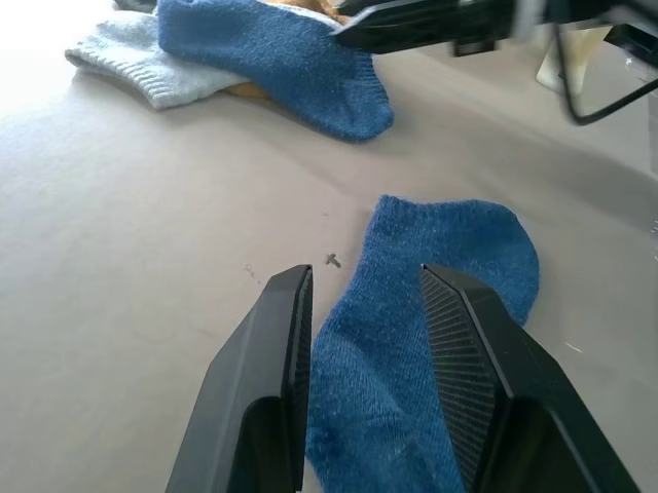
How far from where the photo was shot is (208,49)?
0.785 ft

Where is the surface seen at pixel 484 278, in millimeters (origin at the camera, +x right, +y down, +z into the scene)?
(75, 14, 195)

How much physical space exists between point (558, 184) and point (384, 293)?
6.91 inches

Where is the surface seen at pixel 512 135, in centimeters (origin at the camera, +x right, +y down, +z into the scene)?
(13.6, -8.5, 29.7)

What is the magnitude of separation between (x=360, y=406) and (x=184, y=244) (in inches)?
3.83

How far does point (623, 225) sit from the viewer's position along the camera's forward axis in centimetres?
25.7

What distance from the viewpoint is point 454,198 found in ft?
0.78

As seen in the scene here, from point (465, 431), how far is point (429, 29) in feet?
0.75

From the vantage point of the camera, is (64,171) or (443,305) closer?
(443,305)

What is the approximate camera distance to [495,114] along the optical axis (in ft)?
1.02

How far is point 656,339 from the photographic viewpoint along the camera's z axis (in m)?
0.20

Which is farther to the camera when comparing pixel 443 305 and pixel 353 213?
pixel 353 213

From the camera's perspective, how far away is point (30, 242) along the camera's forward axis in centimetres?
15.5

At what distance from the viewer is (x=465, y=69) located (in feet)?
1.16

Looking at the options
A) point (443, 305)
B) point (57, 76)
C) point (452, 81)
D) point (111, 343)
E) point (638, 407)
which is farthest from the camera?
point (452, 81)

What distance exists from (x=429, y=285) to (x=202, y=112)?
0.603ft

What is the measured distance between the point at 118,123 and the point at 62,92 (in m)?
0.04

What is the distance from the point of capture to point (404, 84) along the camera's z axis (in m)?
0.31

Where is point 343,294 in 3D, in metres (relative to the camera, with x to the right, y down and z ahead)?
(0.006, 0.018, 0.168)

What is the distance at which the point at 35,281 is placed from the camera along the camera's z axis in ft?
0.48

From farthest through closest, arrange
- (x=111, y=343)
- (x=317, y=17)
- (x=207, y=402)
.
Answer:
1. (x=317, y=17)
2. (x=111, y=343)
3. (x=207, y=402)
